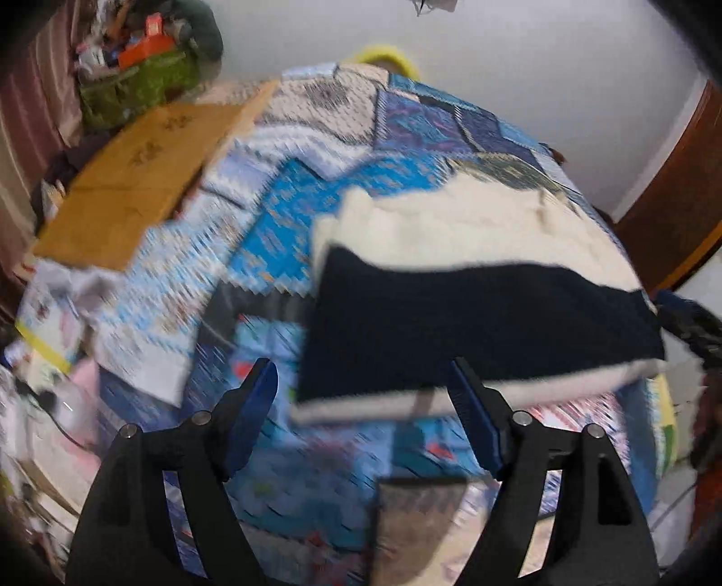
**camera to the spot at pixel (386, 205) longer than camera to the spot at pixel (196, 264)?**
Yes.

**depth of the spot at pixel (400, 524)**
Approximately 10.9 centimetres.

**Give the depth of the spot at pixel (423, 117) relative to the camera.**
Approximately 50.2 centimetres.

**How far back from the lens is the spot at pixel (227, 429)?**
Approximately 6.6 centimetres.

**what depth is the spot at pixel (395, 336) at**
Approximately 15.7 centimetres.

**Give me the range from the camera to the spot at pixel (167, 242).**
Approximately 22.6 centimetres.

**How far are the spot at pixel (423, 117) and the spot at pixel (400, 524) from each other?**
Approximately 64.6 centimetres.

